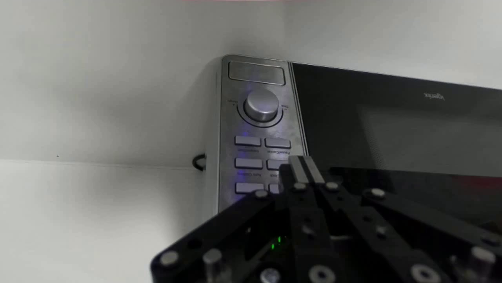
camera frame: the location of the round knob at 262,101 relative to the wide rectangular button at 248,163, as left/right, up/down, forward/back distances? (in millimetres) 13 millimetres to the right, 54 millimetres up, 25 millimetres forward
Does the round knob measure under 10 millimetres across? Nope
